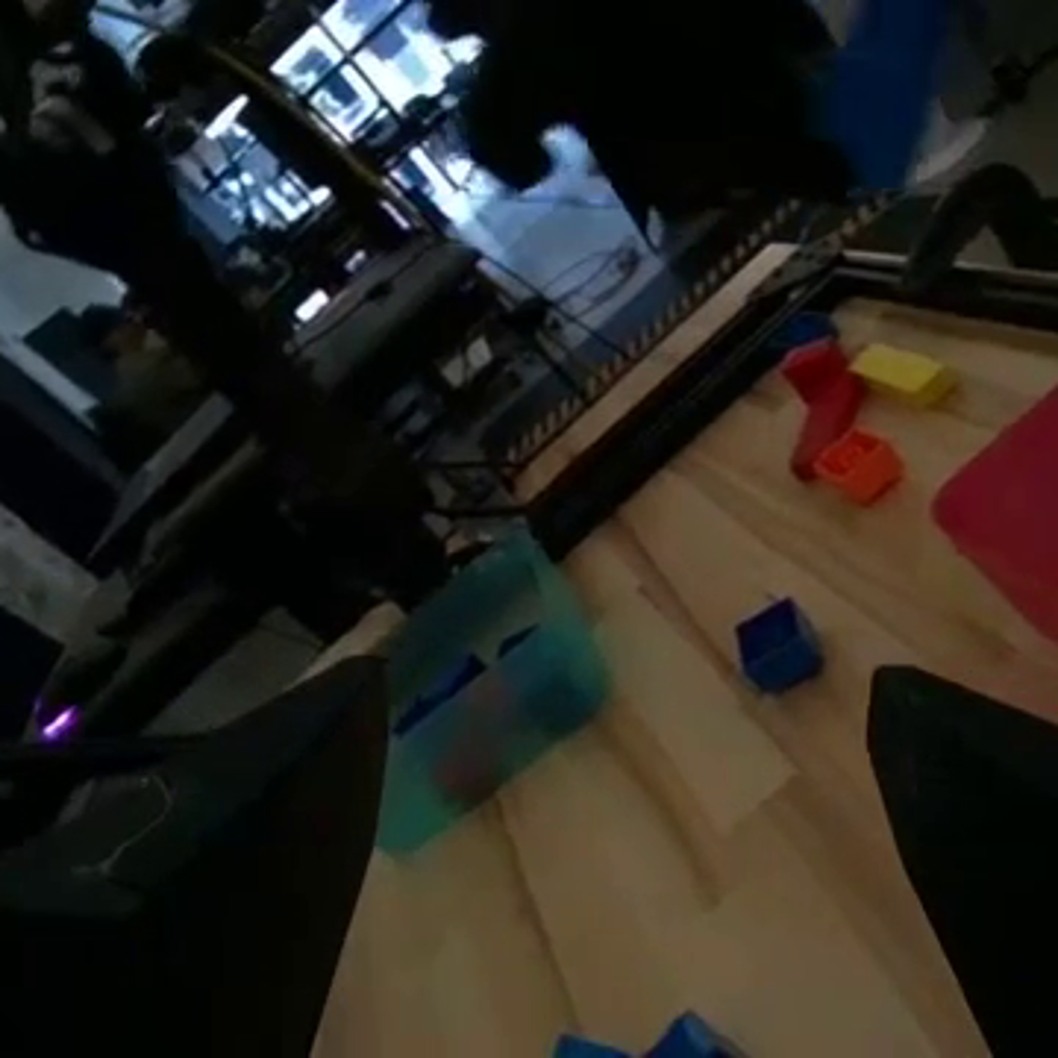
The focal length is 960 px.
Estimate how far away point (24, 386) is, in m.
4.475
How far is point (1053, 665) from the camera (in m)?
0.356
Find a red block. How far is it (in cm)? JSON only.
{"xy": [839, 401], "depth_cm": 56.1}
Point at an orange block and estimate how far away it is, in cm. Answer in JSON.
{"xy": [856, 465], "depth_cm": 49.3}
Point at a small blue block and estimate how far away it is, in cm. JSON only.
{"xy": [780, 648], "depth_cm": 43.3}
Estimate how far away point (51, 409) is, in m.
4.450
